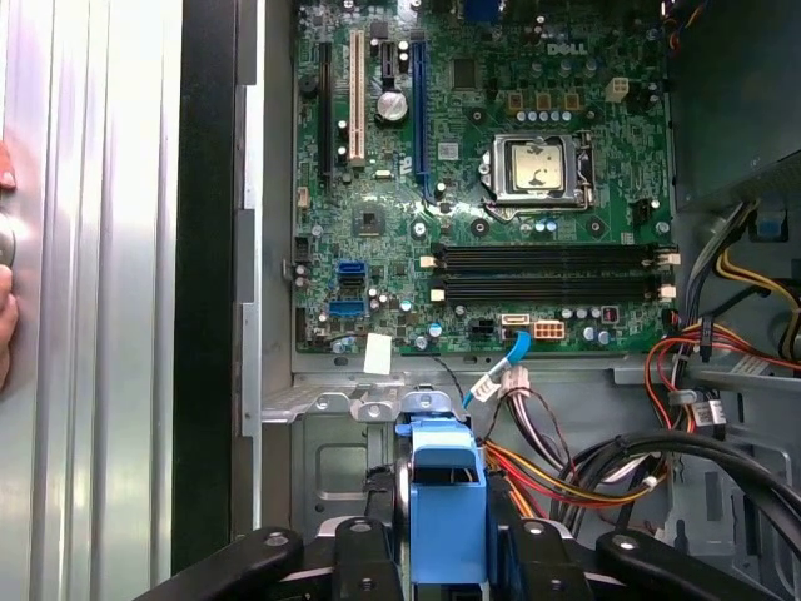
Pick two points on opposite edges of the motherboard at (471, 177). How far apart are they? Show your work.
Physical size ~ 25.0 cm
Endpoints: (295, 177), (670, 177)
Size in the image = 670 - 295 = 375 px
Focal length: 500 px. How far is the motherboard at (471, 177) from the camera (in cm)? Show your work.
Depth = focal length * physical size / size in the image = 500 * 25.0 / 375 = 33.3 cm
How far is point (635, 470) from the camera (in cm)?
32.3
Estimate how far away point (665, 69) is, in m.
0.336
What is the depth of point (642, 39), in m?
0.334
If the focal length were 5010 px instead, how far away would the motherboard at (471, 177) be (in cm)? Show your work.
Depth = focal length * physical size / size in the image = 5010 * 25.0 / 375 = 334.0 cm
